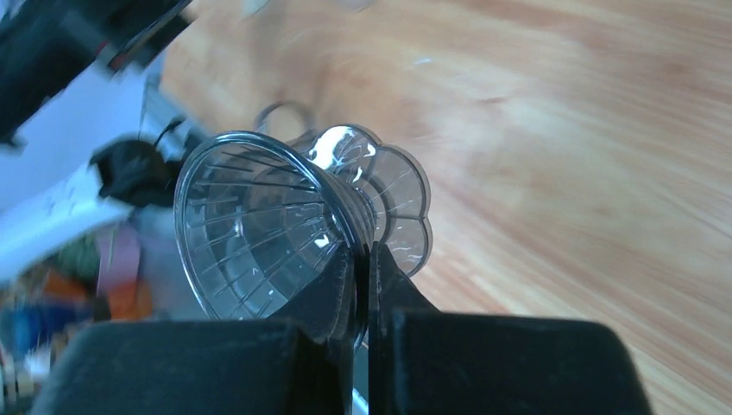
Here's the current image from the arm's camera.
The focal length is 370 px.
Say the depth of the spot at (442, 85). Report lengths in inches. Number only. 12
Tell me how much more distant the spot at (444, 111) is than the spot at (658, 107). Report lengths in inches. Number only. 4
For the log: distance between the spot at (658, 107) and the spot at (442, 85), in inches? Number only. 6
Depth of the spot at (251, 95) from the viewer, in inches? Number only. 19
How far away from the viewer does the spot at (612, 233) sit, in inches? Number only. 9
